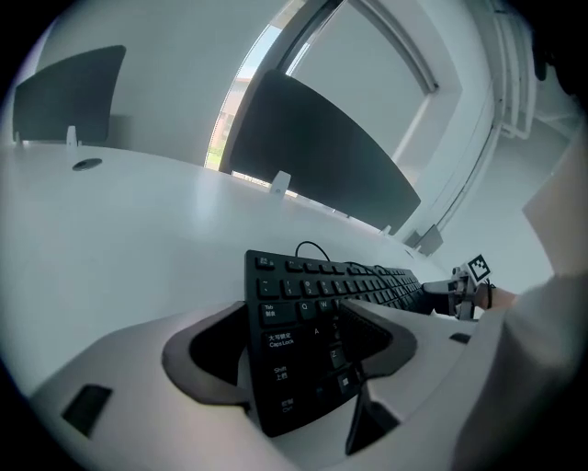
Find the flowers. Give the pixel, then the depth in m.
Not in this picture

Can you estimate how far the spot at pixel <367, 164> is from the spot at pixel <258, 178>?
0.309 m

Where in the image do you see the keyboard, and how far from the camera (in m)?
<303, 281>, 0.116 m

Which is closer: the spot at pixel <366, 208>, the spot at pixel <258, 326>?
The spot at pixel <258, 326>

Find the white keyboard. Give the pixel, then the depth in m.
White keyboard not found

